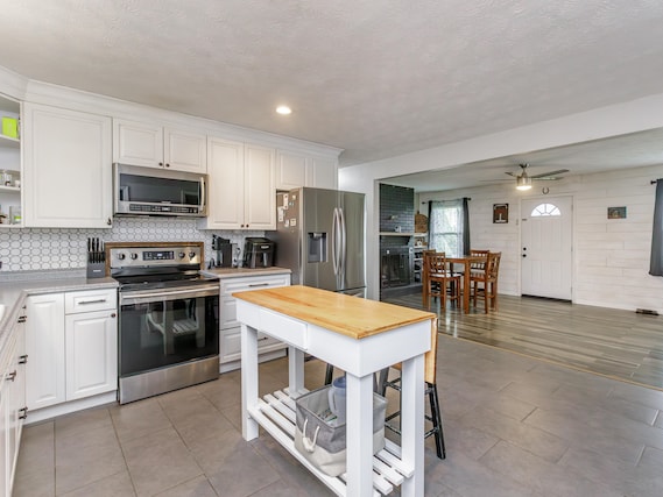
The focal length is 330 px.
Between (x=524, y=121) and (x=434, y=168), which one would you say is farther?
(x=434, y=168)

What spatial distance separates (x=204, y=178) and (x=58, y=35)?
1.44 m

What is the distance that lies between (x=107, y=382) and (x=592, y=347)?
484 cm

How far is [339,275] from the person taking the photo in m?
3.86

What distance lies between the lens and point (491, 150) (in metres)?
3.75

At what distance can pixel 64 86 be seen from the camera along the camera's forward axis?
2652 millimetres

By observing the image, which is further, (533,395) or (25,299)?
(533,395)

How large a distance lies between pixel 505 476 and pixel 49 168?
147 inches

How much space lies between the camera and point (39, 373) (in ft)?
7.74

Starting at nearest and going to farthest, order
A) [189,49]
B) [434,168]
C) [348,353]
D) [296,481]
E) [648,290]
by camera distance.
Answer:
[348,353], [296,481], [189,49], [434,168], [648,290]

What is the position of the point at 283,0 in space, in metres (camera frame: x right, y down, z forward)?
(-0.24, -1.25, 1.68)

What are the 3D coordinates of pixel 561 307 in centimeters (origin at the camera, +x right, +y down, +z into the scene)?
(409, 106, 575)

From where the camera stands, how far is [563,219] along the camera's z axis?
248 inches

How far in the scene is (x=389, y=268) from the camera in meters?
6.87

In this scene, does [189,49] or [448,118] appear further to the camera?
[448,118]

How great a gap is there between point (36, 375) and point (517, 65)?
3930 millimetres

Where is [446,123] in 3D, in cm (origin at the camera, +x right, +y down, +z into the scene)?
(121, -130, 343)

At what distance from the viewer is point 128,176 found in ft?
9.51

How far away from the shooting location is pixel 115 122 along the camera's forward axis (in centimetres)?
291

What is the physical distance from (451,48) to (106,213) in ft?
9.62

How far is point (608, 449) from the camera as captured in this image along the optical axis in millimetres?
1954

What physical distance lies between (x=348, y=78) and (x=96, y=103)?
6.88 ft

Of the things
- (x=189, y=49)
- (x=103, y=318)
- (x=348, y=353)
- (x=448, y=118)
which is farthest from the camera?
(x=448, y=118)
